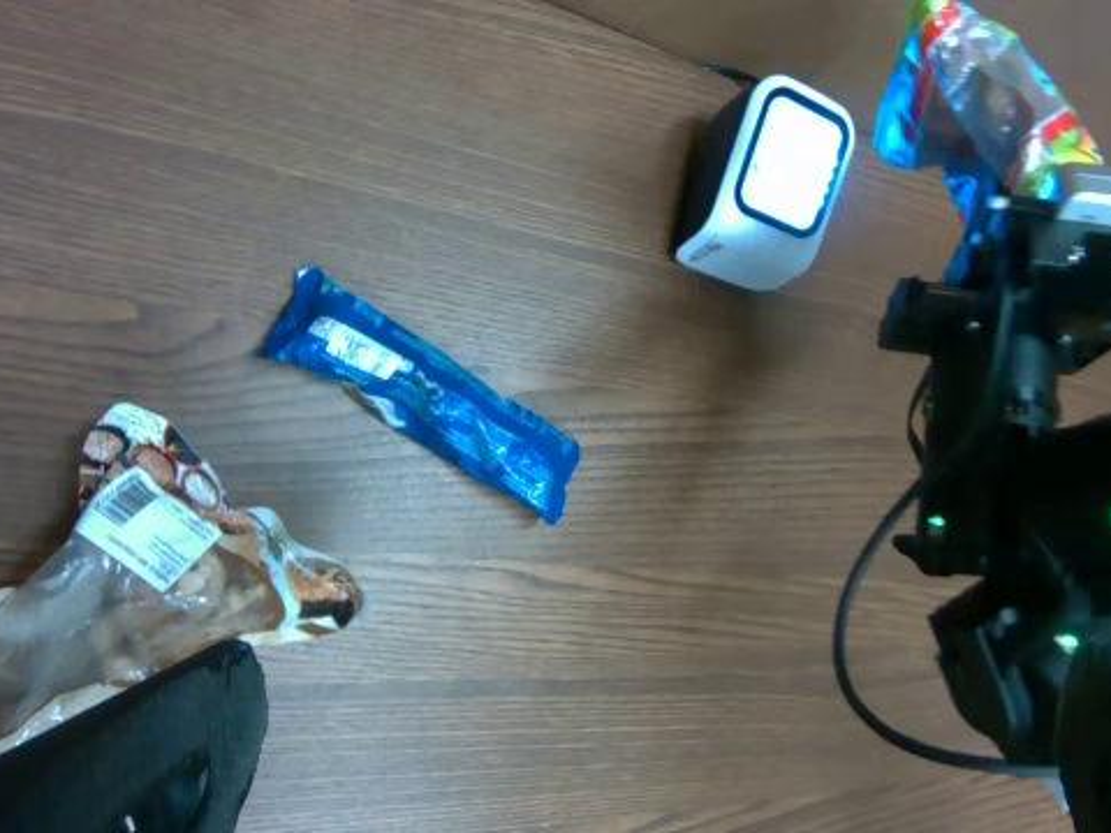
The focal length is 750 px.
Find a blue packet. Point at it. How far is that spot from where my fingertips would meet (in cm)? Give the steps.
Where the fingertips would meet: pixel (641, 683), depth ≈ 9.5 cm
Blue packet: pixel (334, 336), depth ≈ 40.0 cm
Forward = object depth - fingertip depth = 40.0 - 9.5 = 30.5 cm
Right of the fingertips ≈ -16.7 cm
Down from the fingertips ≈ -7.7 cm
Total distance = √(forward² + right² + down²) = √(30.5² + (-16.7)² + (-7.7)²) = 35.6 cm
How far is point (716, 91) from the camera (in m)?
0.573
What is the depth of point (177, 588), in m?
0.333
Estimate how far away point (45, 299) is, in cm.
36.8
